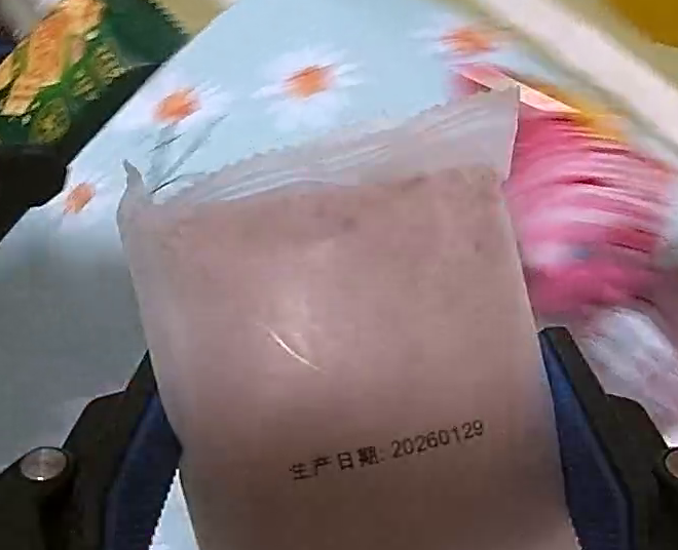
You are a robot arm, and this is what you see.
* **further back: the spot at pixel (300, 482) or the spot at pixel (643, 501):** the spot at pixel (300, 482)
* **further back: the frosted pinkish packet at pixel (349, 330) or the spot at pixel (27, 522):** the frosted pinkish packet at pixel (349, 330)
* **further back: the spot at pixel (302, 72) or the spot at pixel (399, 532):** the spot at pixel (302, 72)
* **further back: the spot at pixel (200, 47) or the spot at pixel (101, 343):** the spot at pixel (200, 47)
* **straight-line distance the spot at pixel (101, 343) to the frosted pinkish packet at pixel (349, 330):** 8.8 inches
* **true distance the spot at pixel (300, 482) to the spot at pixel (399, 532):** 0.7 inches
